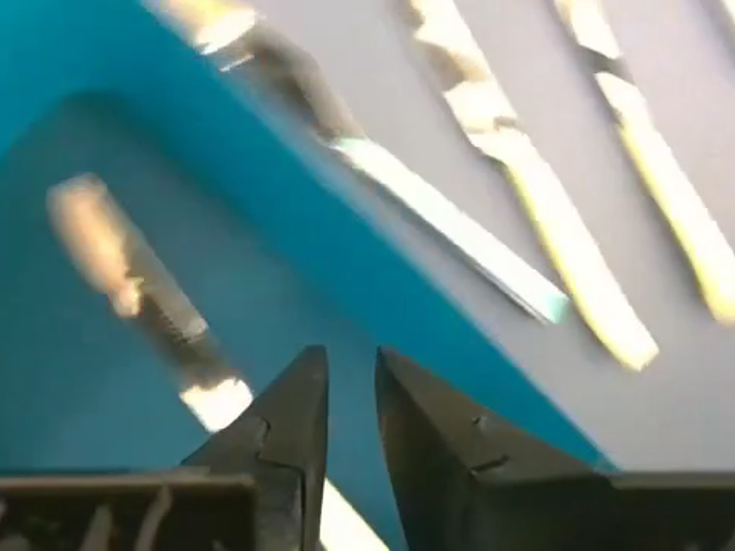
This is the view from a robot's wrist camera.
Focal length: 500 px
### How far are you from the pale yellow-handled knife at pixel <706, 247>? Measure from the fingertips. (Unit: centimeters) Just the number.
23.2

